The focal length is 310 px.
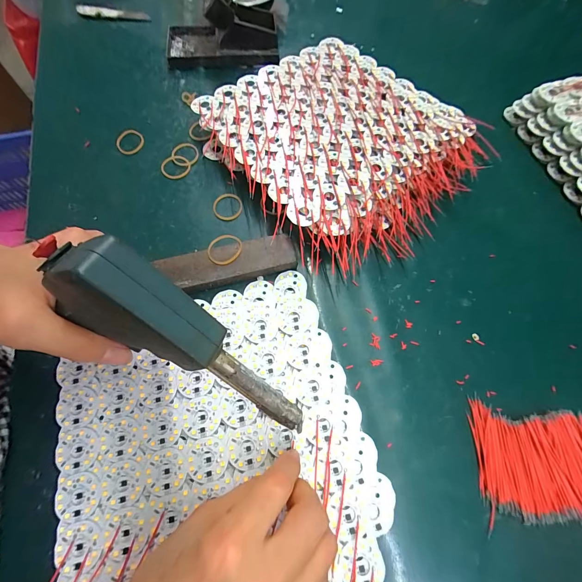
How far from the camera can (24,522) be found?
0.225 m

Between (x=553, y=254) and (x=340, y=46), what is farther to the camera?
(x=340, y=46)

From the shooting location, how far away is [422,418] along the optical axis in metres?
0.262

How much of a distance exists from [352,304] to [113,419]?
225 millimetres

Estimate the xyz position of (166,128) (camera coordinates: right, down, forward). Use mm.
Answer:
(-147, -192, 367)

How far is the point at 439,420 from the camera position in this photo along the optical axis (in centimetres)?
26.2

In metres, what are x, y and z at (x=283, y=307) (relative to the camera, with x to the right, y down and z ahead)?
(-0.007, 0.016, 0.287)

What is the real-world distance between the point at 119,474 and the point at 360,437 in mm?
186

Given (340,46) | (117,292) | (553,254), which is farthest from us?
(340,46)

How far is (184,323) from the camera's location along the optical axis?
0.160 meters

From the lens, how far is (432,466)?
0.814 feet

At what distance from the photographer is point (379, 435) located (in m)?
0.255

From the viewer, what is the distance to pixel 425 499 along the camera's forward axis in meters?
0.239

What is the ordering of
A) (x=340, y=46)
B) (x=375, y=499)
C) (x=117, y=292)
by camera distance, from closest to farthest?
(x=117, y=292)
(x=375, y=499)
(x=340, y=46)

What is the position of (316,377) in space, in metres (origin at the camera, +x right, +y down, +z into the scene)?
(0.021, 0.074, 0.264)

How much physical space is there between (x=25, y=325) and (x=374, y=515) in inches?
10.22

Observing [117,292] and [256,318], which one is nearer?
[117,292]

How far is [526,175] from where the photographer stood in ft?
1.170

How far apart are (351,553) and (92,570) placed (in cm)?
17.7

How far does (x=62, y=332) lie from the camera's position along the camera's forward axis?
0.174 metres

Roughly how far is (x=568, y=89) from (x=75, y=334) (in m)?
0.532

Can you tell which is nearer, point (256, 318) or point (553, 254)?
point (256, 318)

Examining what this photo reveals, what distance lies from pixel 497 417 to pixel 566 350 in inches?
3.84
